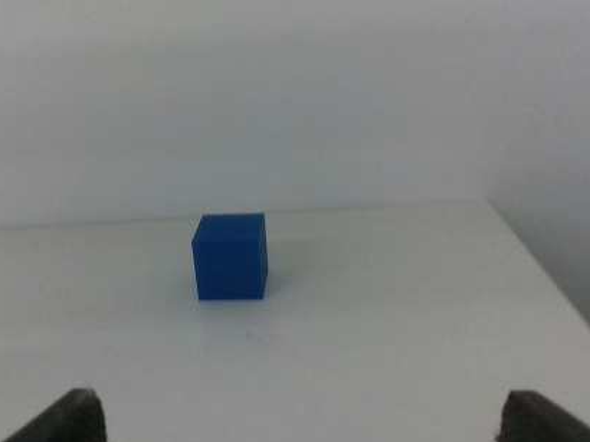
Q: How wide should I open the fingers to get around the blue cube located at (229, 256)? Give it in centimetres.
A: roughly 5.5 centimetres
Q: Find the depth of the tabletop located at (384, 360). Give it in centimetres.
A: roughly 41.4 centimetres
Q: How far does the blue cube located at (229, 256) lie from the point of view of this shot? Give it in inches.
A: roughly 18.7 inches
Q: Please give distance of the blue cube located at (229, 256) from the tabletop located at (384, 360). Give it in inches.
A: roughly 5.4 inches
